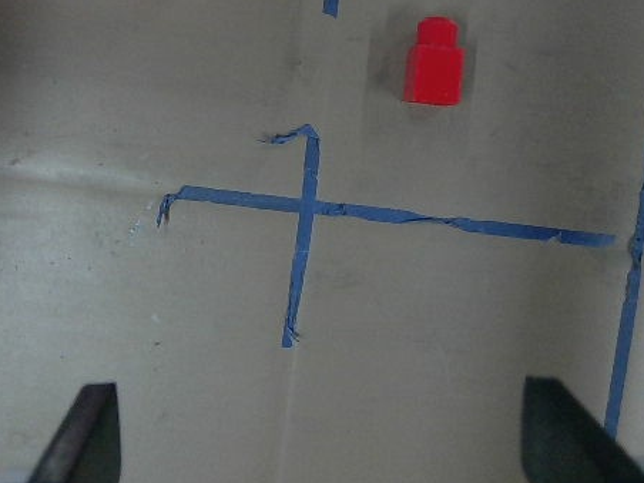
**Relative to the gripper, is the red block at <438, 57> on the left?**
No

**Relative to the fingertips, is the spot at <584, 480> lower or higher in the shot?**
Lower

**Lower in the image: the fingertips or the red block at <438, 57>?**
The fingertips

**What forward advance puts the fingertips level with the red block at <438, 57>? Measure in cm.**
28 centimeters

